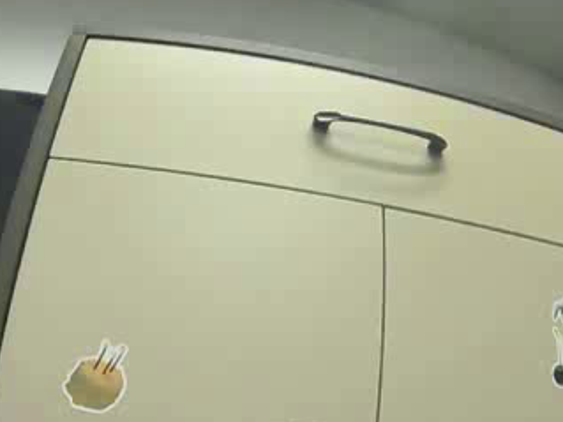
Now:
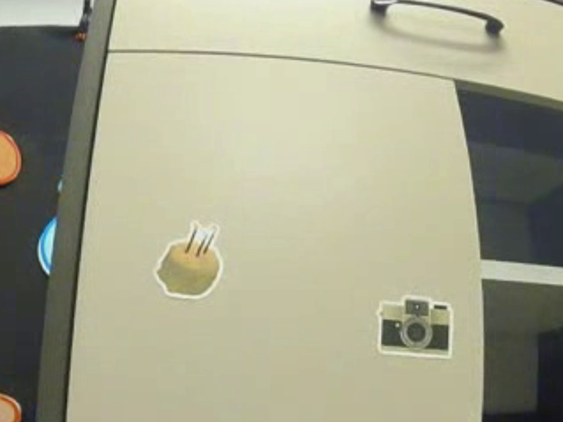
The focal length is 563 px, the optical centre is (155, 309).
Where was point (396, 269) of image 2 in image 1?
[293, 397]
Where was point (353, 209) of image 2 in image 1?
[259, 335]
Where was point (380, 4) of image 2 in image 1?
[322, 121]
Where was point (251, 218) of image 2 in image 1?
[159, 338]
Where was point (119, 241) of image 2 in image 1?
[32, 352]
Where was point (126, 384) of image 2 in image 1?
out of view
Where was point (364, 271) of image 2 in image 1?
[262, 397]
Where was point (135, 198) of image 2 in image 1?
[54, 311]
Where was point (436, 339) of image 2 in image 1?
out of view
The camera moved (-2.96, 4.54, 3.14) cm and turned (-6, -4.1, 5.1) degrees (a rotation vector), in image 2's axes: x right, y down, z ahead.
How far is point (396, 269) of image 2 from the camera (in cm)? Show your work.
In image 1: (293, 397)
Lens distortion: too large to triangulate
Depth ≈ 32.4 cm
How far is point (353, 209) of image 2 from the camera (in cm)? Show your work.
In image 1: (259, 335)
Lens distortion: too large to triangulate
Depth ≈ 33.4 cm
